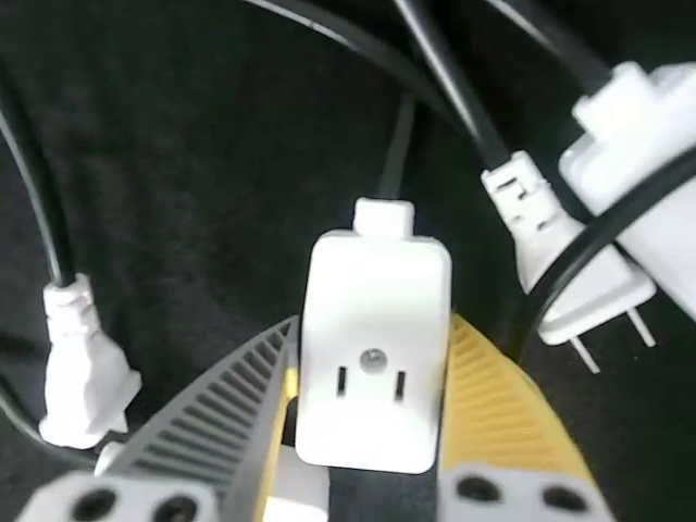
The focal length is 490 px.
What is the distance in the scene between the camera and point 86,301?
0.12m

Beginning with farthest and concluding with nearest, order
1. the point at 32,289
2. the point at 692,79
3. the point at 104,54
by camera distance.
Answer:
1. the point at 32,289
2. the point at 104,54
3. the point at 692,79

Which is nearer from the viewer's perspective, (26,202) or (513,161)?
(513,161)

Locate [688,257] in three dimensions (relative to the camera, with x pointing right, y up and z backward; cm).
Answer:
(6.4, 0.0, -9.1)

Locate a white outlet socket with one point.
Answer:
[375, 360]

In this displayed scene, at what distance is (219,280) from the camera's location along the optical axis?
0.12 m

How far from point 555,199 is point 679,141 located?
2.2cm

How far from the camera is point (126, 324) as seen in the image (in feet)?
0.42

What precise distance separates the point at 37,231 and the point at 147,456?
70 mm

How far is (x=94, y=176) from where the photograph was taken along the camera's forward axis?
0.12m

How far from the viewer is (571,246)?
3.71 inches

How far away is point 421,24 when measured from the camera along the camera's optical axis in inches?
3.67

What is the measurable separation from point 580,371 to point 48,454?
0.15 m

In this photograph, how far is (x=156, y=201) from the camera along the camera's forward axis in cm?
11.5

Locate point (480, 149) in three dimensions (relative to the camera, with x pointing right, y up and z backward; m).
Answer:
(0.028, 0.021, -0.098)

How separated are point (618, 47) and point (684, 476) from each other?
0.10 m

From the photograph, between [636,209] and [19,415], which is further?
[19,415]

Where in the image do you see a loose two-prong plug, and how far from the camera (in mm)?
(583,287), 102 mm

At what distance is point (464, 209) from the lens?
0.350 ft
